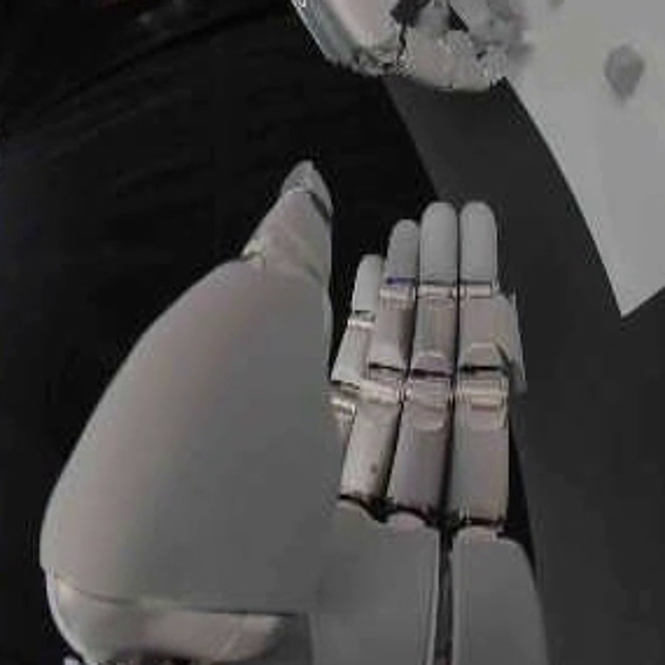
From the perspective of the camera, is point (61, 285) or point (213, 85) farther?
point (213, 85)

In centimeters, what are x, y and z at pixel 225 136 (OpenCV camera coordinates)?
(-34.4, -52.7, 95.2)

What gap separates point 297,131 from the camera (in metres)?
0.955

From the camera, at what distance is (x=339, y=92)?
1032mm

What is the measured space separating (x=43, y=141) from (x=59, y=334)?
102.8 cm

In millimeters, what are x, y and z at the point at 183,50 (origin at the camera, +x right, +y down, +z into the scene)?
(-671, -1090, 1185)

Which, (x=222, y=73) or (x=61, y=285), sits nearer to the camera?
(x=61, y=285)

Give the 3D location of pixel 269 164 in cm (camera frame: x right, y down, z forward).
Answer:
(-18.1, -40.5, 90.2)

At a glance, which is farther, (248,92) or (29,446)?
(248,92)

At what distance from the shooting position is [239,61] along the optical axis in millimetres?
1116

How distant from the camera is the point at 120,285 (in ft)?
2.483

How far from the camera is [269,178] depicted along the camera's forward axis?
882 mm

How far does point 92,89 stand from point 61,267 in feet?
3.174

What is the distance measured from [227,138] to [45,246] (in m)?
0.726

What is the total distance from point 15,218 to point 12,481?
0.909 metres

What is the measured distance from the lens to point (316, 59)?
110.5 cm

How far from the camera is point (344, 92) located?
3.384 ft

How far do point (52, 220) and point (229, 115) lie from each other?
0.740 metres

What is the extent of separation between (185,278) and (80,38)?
4.754 ft

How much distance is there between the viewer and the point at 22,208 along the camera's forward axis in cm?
87.7

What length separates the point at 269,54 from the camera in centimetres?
112.9
